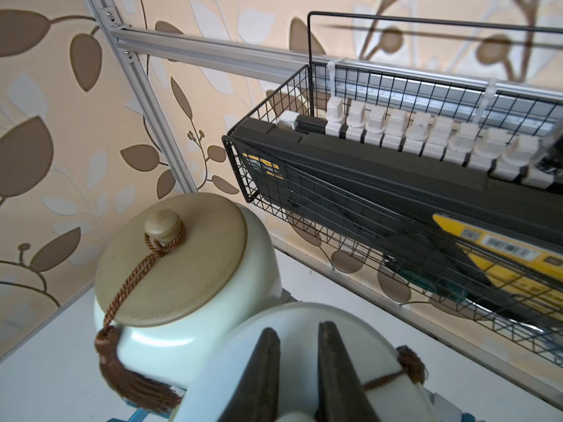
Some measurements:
the surface at (x=64, y=243) depth:
582 millimetres
camera distance the surface at (x=35, y=349) minus the surface at (x=511, y=155):
396 millimetres
viewer distance to the surface at (x=93, y=49):
493 millimetres
proximity winner the surface at (x=252, y=301) vs the surface at (x=41, y=320):
the surface at (x=252, y=301)
